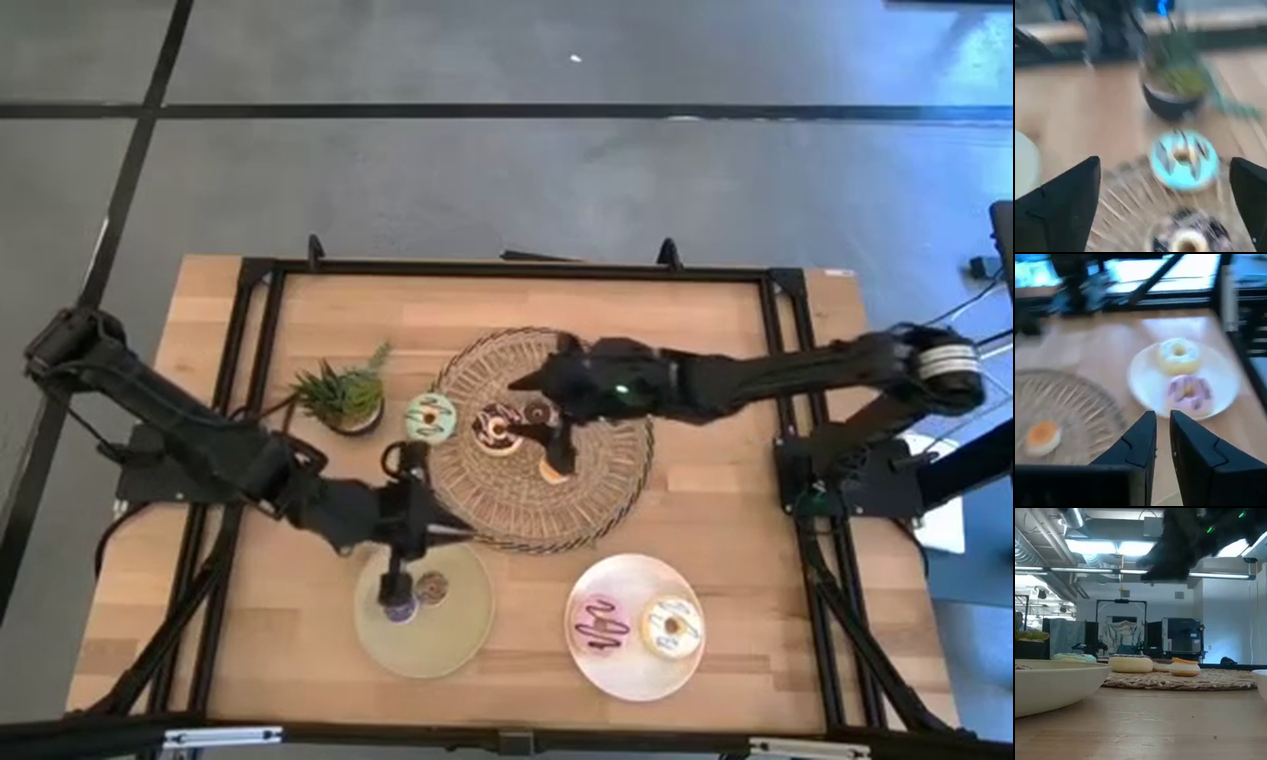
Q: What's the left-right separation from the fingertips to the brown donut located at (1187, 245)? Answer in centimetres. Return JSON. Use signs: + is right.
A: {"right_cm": 3.6}
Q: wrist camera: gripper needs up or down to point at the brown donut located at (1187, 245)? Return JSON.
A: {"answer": "down"}
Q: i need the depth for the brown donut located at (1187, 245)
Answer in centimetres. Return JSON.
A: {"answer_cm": 23.0}
